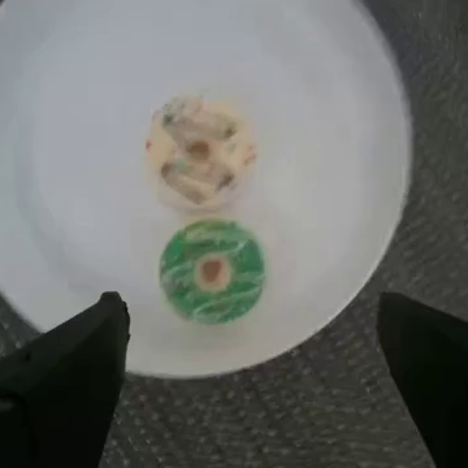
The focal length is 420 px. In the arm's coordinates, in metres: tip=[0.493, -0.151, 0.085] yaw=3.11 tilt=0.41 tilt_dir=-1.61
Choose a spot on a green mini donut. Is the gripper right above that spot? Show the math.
Green mini donut: at (211, 272)
Spot straight below the gripper: (242, 290)
Error right in the image ≈ -0.013 m
Error up in the image ≈ 0.008 m
Image right, in the arm's axes = (cos(yaw), sin(yaw)) = (cos(3.11), sin(3.11)) = (-1.000, 0.032)
Image up, in the arm's axes = (-sin(yaw), cos(yaw)) = (-0.032, -1.000)
Move = error right · image right + error up · image up = -0.013 · (-1.000, 0.032) + 0.008 · (-0.032, -1.000) = (0.013, -0.008) m
Goal = tip + move = (0.493, -0.151) + (0.013, -0.008) = (0.506, -0.159) m
Length of the move = √(0.013² + (-0.008)²) = 0.015 m
Lined up (within 0.02 m)? 0.015 < 0.02, so yes
